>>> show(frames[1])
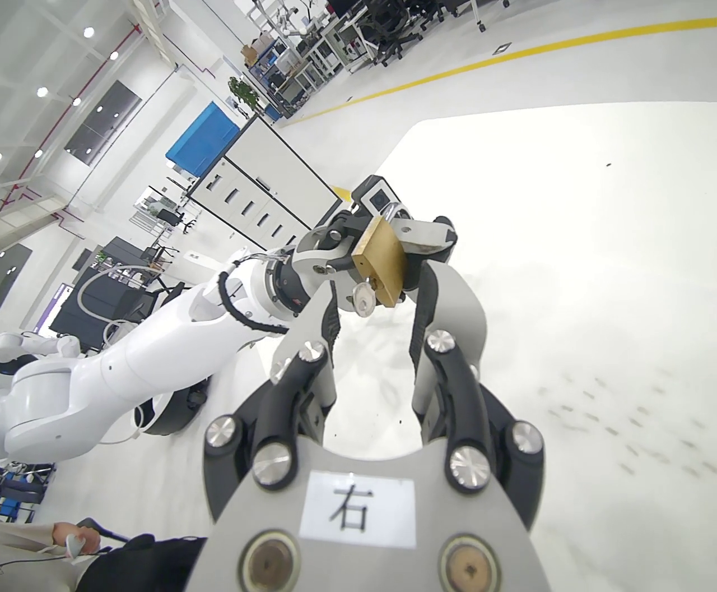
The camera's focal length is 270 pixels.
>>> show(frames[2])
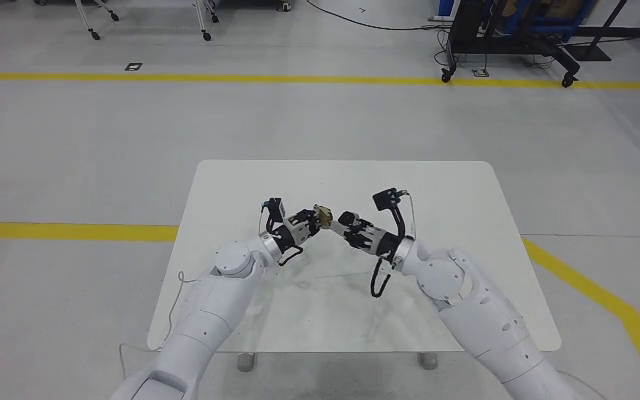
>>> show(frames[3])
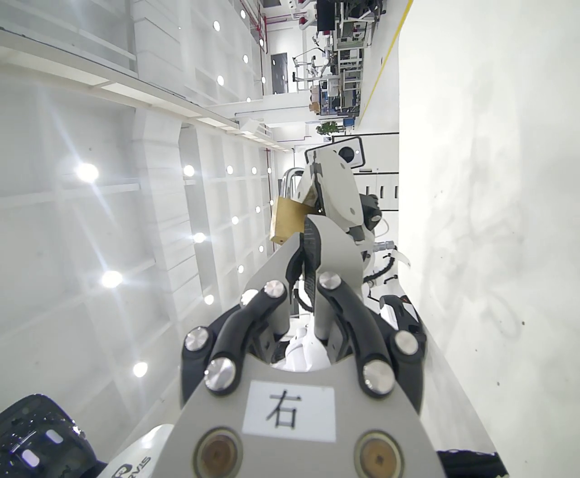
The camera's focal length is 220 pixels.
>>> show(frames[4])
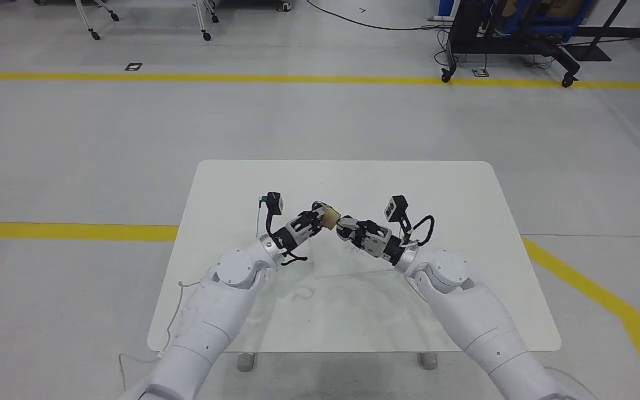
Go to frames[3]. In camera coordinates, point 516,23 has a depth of 0.173 m.
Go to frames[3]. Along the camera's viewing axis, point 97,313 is 2.830 m out.
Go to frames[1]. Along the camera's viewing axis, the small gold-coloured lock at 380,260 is 0.153 m out.
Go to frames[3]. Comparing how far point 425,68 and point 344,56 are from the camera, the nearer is point 425,68.
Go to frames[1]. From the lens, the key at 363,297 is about 0.147 m away.
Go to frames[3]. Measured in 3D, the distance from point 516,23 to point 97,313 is 4.290 m.
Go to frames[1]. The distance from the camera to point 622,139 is 0.267 m.
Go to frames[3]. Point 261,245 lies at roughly 7.500 m from the camera.
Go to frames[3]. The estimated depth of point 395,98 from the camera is 3.253 m.
